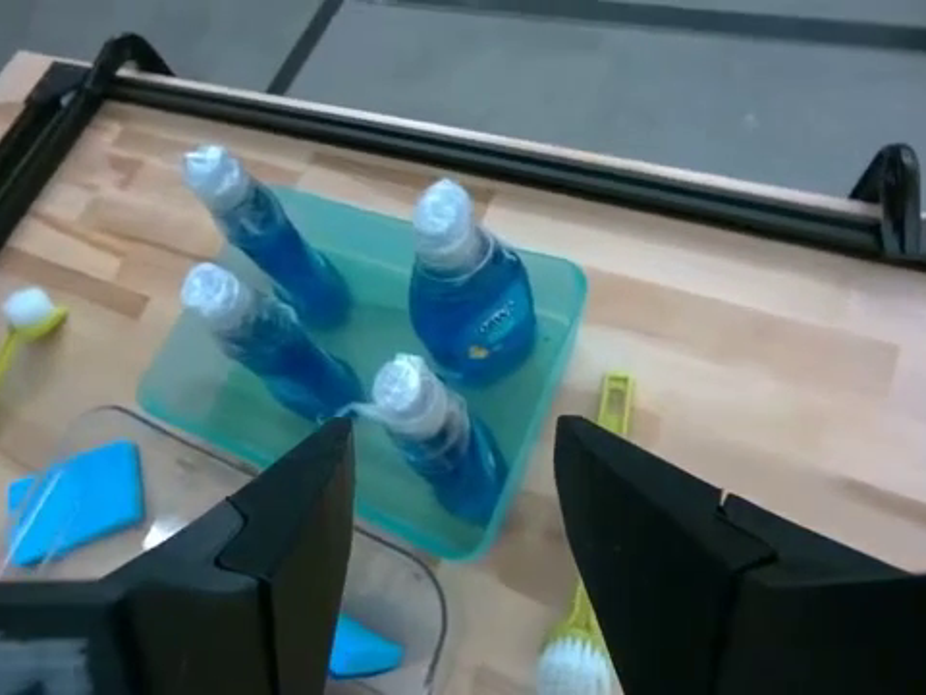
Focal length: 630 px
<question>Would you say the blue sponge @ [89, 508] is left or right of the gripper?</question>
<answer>left</answer>
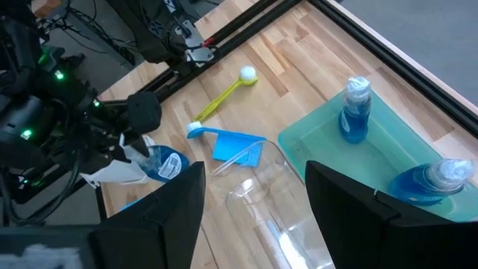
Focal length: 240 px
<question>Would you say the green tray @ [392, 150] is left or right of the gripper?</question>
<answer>right</answer>
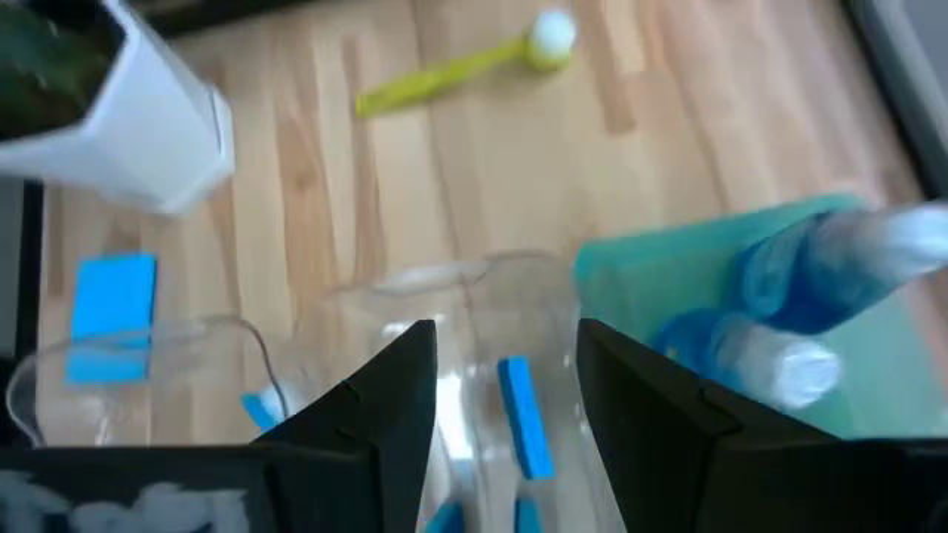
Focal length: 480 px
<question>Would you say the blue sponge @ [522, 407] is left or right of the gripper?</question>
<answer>right</answer>
